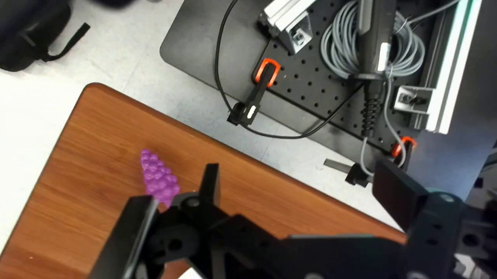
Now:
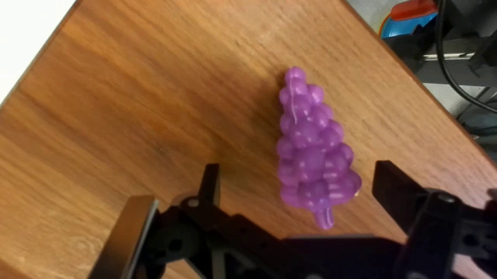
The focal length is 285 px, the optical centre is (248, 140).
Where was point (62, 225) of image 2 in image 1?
[68, 237]
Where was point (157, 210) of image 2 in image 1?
on the gripper
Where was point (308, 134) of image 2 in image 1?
[150, 176]
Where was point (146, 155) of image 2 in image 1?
[98, 199]
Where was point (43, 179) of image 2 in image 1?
[57, 219]
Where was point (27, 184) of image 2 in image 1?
[51, 222]
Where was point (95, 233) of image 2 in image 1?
[83, 238]
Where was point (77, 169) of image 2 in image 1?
[70, 211]
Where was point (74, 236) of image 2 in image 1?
[74, 241]
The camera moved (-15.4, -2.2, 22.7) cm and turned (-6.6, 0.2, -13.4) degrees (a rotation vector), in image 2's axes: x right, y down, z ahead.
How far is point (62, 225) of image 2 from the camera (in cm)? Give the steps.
Same point in image 1: (68, 237)
Lens distortion: small
Corrected for the turn = (68, 237) rotated by (6.6, -0.2, 13.4) degrees = (57, 159)
Disparity in y = 159 − 225 = -66 px
Pixels from centre = 159 − 140 = 19 px
Depth = (focal length × move down − pixels from centre × move ahead) ÷ disparity = (285 × (-2.2) − 19 × 22.7) ÷ (-66) = (-627 − 431.3) ÷ (-66) = -1058.3 ÷ (-66) = 16.0 cm
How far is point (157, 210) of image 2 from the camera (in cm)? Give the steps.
Same point in image 1: it moves with the camera, so can't triangulate
Depth ≈ 10.9 cm
